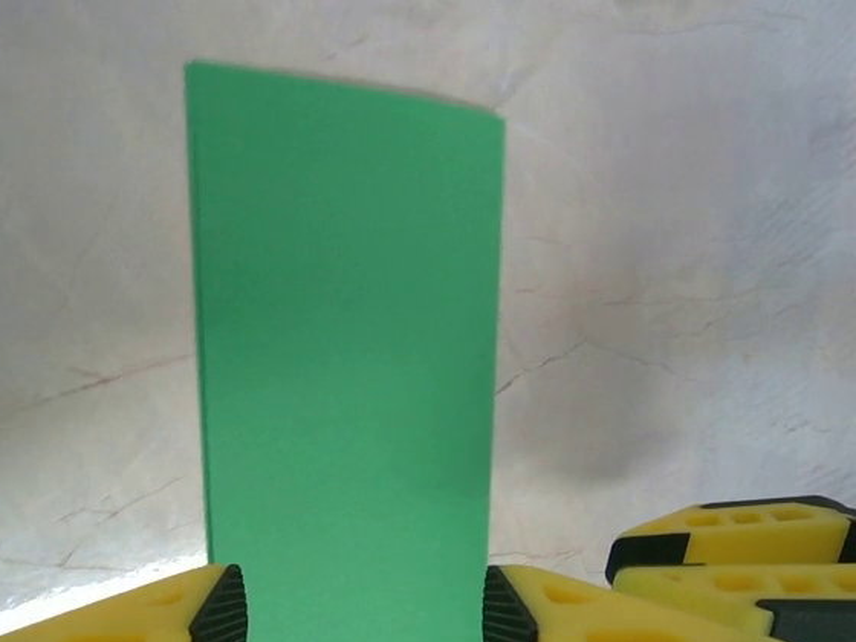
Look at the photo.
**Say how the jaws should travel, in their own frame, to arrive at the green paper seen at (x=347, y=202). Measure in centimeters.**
0.3 centimeters to the left, 4.3 centimeters up and 8.7 centimeters forward from the fingertips.

